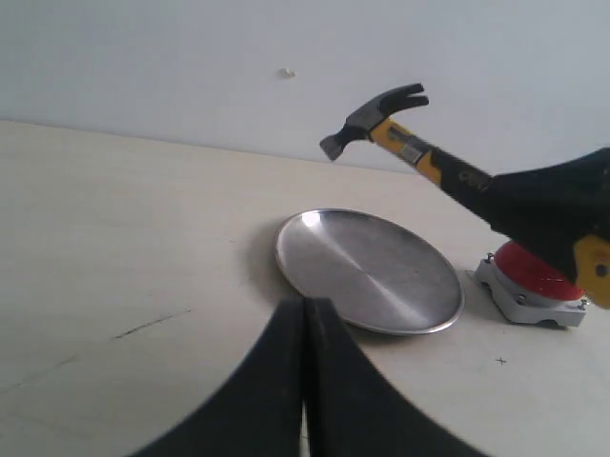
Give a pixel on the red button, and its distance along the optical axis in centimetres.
<536, 272>, 48.1 centimetres
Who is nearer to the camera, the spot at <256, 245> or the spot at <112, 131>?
spot at <256, 245>
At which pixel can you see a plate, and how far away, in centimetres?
<367, 270>, 50.0 centimetres
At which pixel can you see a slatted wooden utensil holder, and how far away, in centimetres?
no slatted wooden utensil holder visible
